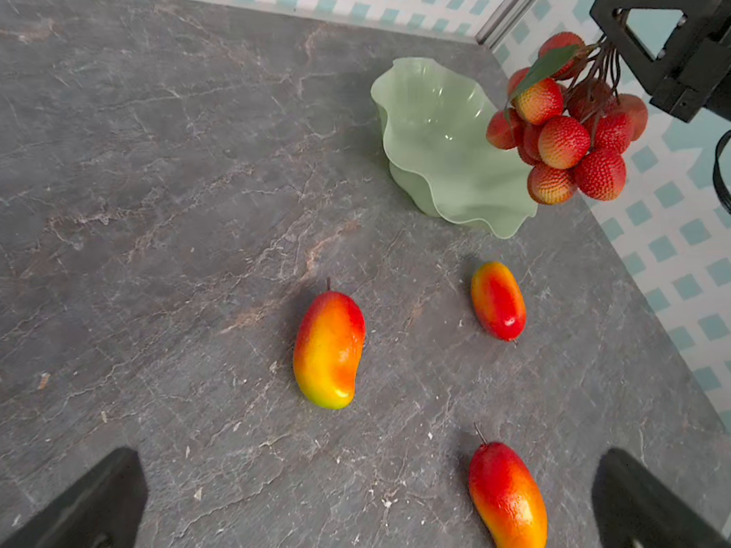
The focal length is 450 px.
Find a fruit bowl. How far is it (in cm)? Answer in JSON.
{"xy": [464, 180], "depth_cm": 57.0}
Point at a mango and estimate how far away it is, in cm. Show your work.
Position in the image: (333, 329)
Edge pixels: (296, 341), (360, 353)
Size in pixels = √((360 − 296)² + (353 − 341)²) = 65 px
Real size ≈ 4.7 cm
Depth = focal length × real size ÷ size in pixels = 450 × 4.7 ÷ 65 = 32.5 cm
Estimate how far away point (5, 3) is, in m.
0.372
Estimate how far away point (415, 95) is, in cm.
54.0
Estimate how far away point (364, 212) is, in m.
0.465
